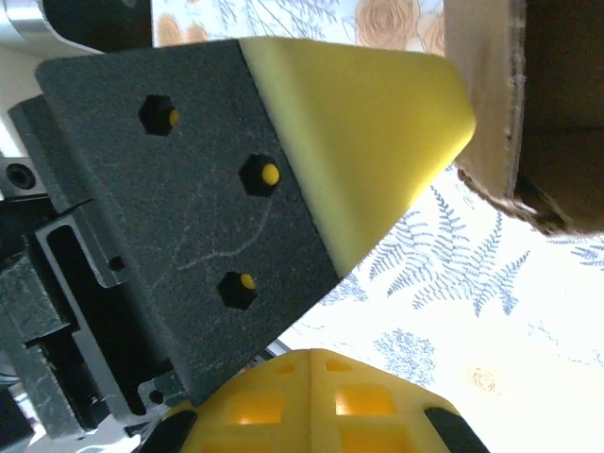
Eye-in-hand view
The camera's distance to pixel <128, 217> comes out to 5.4 centimeters.
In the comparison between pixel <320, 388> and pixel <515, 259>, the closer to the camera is pixel <320, 388>.
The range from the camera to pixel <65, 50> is 9.6 centimeters.
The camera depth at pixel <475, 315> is 25.0 centimeters.
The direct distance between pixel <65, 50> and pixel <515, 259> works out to 23.5 centimeters.
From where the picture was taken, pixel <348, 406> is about 7.2 centimeters away.
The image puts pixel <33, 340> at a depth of 7.0 centimeters.
